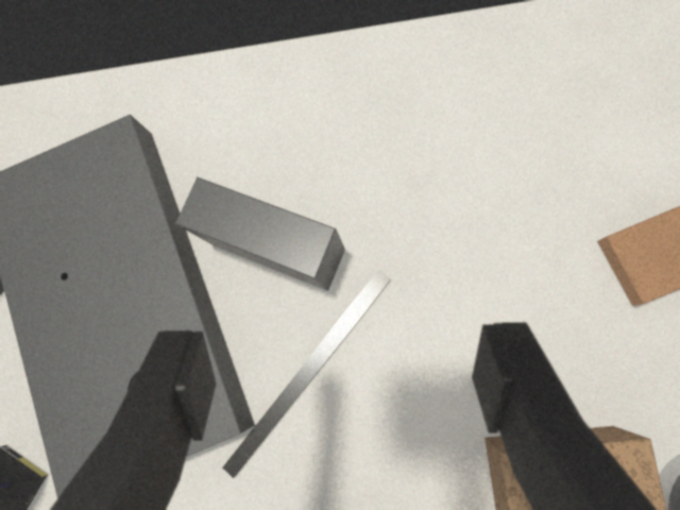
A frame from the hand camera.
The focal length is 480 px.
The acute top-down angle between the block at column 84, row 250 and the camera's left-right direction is 67°.
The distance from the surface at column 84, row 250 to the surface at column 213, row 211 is 0.095m.
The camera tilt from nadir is 12°.
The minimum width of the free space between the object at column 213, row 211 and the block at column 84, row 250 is 0.013m.
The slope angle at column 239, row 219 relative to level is 0°.
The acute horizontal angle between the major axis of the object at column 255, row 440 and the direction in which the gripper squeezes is 50°.
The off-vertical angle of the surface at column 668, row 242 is 90°.
